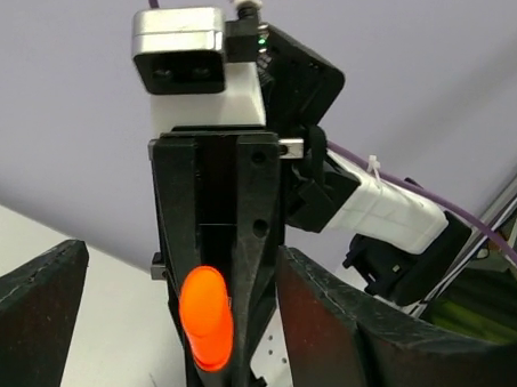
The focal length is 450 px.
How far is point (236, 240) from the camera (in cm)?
21.6
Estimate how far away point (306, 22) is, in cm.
64.0
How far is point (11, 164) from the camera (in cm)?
91.7
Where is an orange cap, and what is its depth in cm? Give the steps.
Pixel: (204, 313)
Endpoints: (197, 268), (216, 370)
Span in pixels = √((216 − 197)² + (370 − 268)²) = 104 px
True span ≈ 3.9 cm
Depth = focal length × true span ÷ span in pixels = 450 × 3.9 ÷ 104 = 16.9 cm
